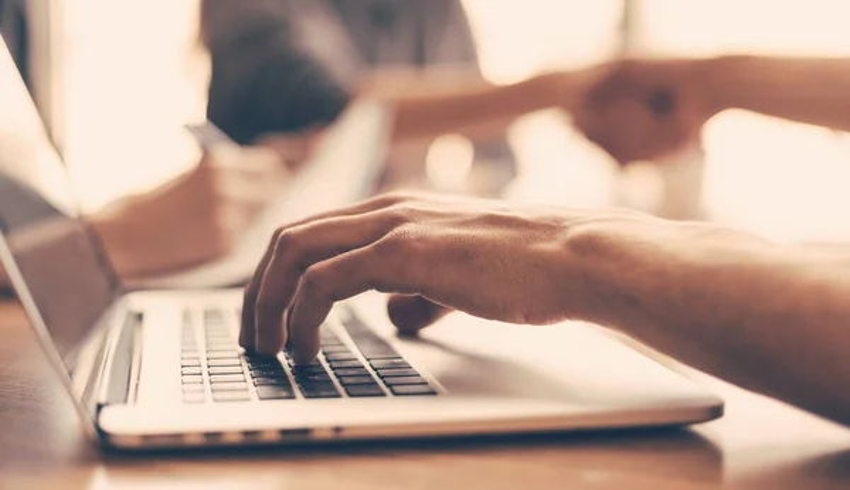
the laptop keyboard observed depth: 52.8 cm
